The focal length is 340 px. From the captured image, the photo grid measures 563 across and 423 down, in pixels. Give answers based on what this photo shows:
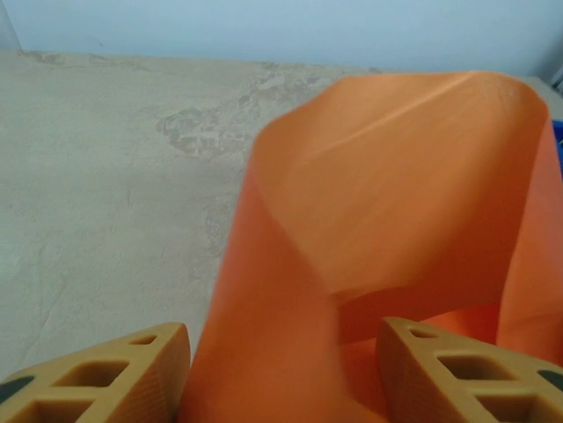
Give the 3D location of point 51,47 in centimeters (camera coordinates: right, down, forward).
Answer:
(-30.1, -21.5, 45.0)

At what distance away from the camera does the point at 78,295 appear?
236 mm

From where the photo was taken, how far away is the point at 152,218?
287 mm

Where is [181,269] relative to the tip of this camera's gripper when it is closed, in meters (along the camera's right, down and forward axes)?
(-0.074, 0.011, 0.168)

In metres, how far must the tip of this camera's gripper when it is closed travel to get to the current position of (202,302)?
0.167

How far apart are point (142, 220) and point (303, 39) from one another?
0.389m

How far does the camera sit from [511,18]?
1.926 ft

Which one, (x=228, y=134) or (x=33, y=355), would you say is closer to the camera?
(x=33, y=355)

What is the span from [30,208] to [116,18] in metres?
0.298

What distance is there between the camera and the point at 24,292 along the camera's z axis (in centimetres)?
23.1

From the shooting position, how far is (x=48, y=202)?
0.279 m

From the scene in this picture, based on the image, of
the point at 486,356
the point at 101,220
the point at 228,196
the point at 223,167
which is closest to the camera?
the point at 486,356

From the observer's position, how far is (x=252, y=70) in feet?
1.524

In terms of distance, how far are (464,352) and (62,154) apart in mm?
349

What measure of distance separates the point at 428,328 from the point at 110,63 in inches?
18.32

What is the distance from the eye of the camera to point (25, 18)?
421mm

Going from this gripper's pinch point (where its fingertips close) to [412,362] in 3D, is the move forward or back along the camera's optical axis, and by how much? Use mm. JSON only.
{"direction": "back", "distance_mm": 23}

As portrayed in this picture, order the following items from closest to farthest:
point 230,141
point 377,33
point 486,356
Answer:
point 486,356
point 230,141
point 377,33

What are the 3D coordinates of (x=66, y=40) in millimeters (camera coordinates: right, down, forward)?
(-279, -222, 447)

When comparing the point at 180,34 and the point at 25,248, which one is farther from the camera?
the point at 180,34

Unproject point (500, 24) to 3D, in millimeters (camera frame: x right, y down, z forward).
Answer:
(386, -321, 589)

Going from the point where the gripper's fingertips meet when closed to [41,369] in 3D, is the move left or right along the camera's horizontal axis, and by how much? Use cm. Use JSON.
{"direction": "left", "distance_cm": 4.8}

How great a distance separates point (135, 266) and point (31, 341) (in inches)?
3.01

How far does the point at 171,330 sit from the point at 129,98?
1.191 feet

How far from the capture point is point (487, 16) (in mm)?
571

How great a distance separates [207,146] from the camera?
353mm

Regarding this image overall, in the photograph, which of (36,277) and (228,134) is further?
(228,134)
